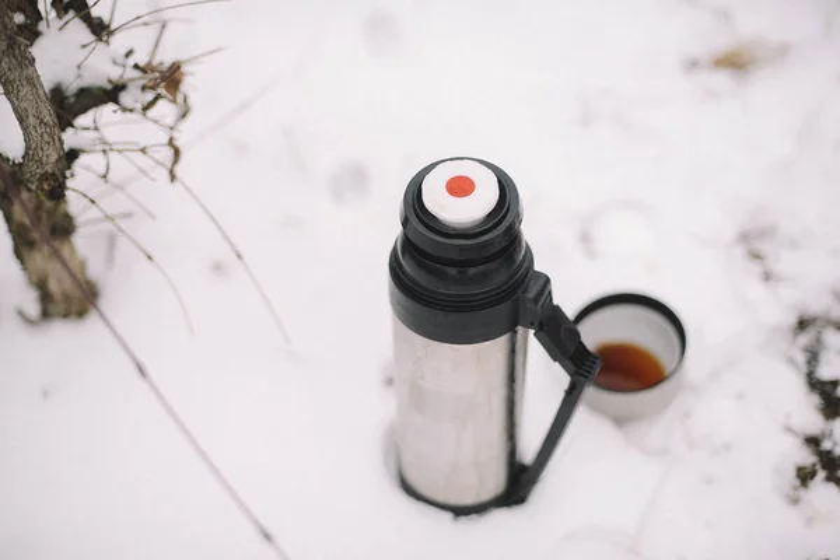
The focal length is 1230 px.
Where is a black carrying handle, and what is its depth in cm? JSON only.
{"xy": [567, 359], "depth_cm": 94.5}
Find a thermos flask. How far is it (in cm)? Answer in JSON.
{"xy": [471, 340], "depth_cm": 90.2}
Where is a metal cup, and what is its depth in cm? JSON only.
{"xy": [644, 335], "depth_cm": 113.9}
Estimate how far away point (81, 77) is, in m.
1.034
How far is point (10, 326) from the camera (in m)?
1.185
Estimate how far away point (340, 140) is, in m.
1.317
